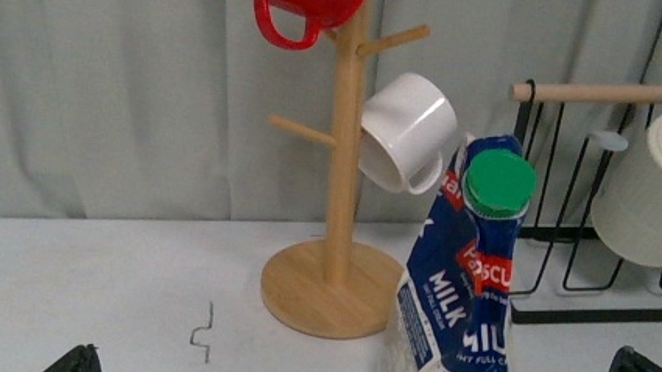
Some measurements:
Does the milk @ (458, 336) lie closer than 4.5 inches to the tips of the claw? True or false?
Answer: False.
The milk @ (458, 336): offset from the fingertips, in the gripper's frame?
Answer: Right by 3.0 inches, down by 5.3 inches, forward by 6.3 inches.
